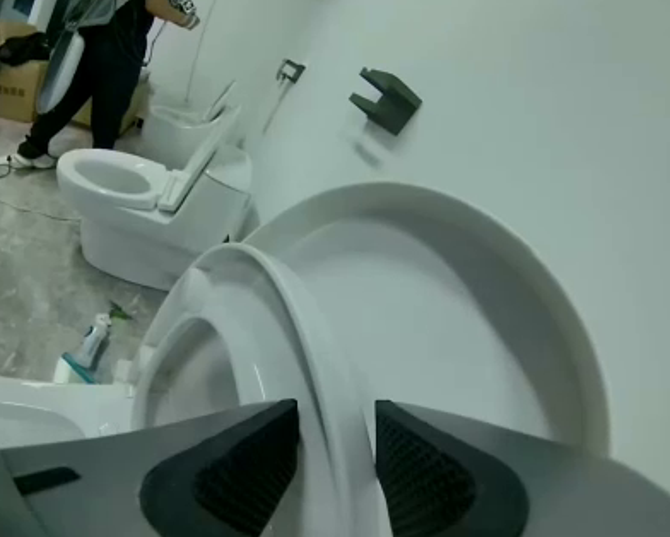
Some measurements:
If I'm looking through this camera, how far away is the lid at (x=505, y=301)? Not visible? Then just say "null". 113 millimetres.
